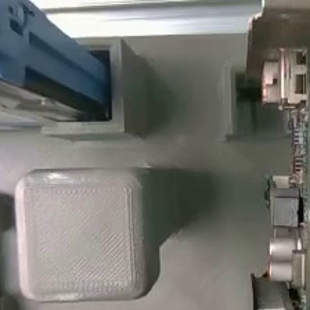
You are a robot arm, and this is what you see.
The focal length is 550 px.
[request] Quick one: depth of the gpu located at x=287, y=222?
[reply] Approx. 14.5 centimetres.
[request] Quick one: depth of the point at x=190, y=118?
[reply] Approx. 25.5 centimetres.
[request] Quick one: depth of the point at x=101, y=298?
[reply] Approx. 11.9 centimetres.
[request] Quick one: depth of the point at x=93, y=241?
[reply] Approx. 11.7 centimetres.
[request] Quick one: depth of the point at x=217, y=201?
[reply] Approx. 25.3 centimetres.
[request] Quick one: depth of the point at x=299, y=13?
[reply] Approx. 11.1 centimetres.
